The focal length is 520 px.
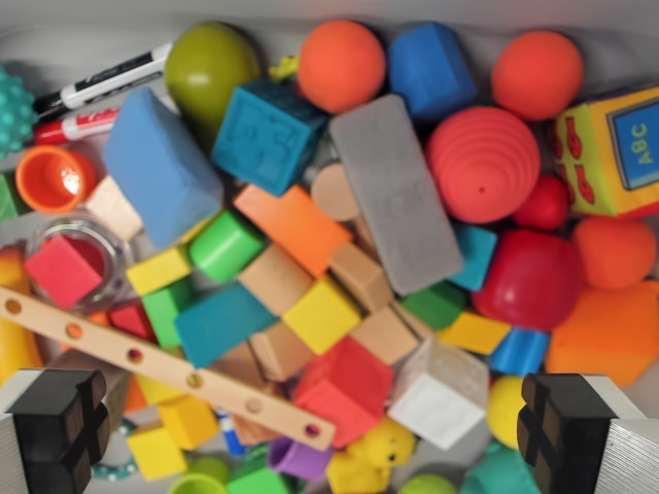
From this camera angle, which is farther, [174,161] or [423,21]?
[423,21]

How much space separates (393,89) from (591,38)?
0.151 meters

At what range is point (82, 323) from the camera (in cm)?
40.4

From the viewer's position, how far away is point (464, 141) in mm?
347

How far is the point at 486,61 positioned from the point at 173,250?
0.900 feet

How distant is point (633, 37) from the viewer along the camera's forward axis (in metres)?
0.369

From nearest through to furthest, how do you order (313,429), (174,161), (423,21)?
1. (174,161)
2. (423,21)
3. (313,429)

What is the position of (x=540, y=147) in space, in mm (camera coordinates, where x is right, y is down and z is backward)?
(157, -78, -406)

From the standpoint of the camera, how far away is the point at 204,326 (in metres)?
0.404

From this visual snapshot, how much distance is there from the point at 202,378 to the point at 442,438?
0.196 meters

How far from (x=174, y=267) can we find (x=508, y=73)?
10.89 inches

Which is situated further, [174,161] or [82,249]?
[82,249]

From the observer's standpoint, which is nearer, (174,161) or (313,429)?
(174,161)

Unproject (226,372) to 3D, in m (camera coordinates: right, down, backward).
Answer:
(-0.093, 0.102, -0.432)

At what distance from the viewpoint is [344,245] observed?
406mm

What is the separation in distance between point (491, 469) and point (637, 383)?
0.460 feet

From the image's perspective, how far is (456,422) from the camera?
40.3cm

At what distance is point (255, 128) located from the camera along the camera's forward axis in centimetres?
33.8

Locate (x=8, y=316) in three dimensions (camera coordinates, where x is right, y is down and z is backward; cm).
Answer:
(-25.5, 5.3, -40.8)

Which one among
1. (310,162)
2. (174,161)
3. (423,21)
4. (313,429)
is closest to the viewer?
(174,161)

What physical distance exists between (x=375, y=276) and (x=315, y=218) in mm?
69

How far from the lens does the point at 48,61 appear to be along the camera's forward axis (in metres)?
0.397

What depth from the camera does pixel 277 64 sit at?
0.394 m
